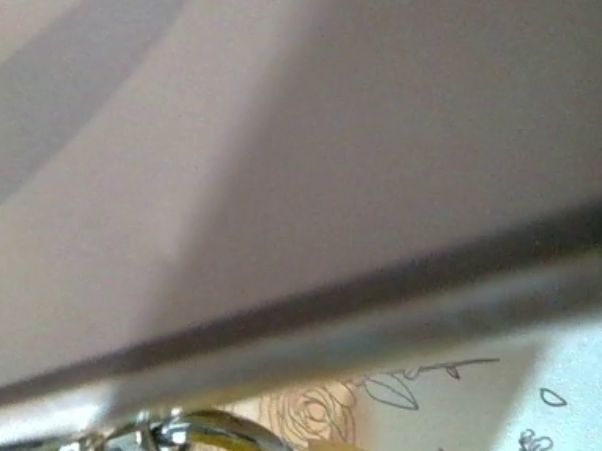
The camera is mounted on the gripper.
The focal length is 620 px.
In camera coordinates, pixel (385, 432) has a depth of 12 centimetres.
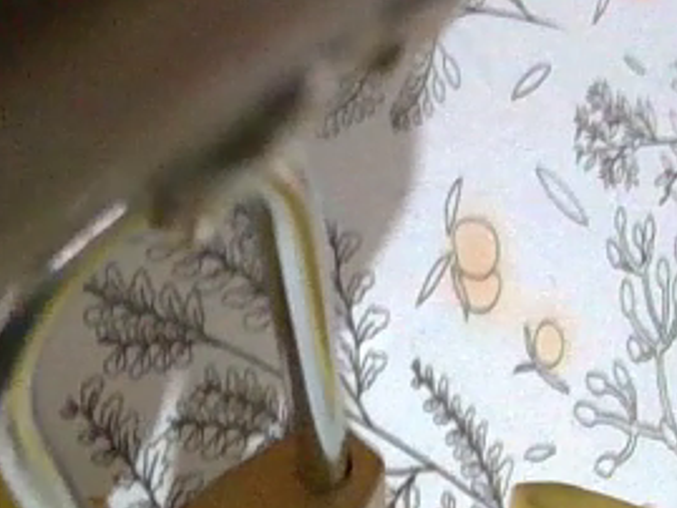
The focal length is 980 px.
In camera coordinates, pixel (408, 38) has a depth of 14 centimetres.
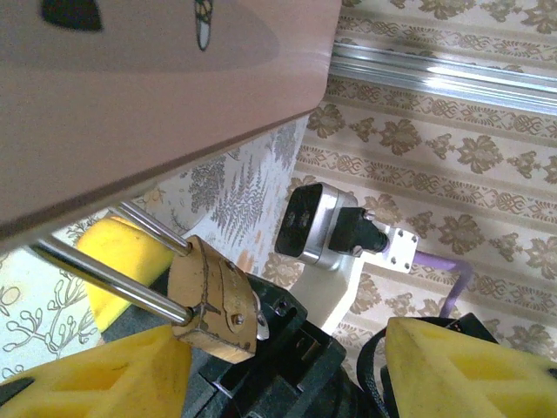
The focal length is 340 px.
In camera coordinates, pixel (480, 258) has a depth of 55 centimetres.
